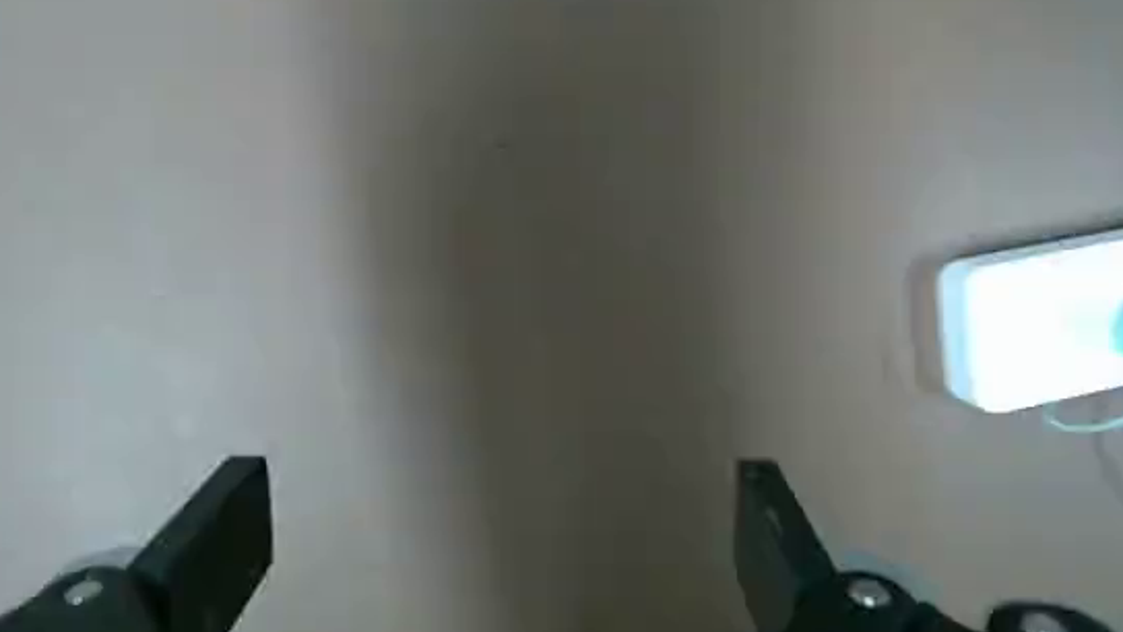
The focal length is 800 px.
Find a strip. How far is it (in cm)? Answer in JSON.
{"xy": [1072, 317], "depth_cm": 46.3}
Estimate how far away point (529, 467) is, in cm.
43.3
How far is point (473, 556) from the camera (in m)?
0.430
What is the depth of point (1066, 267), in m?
0.461
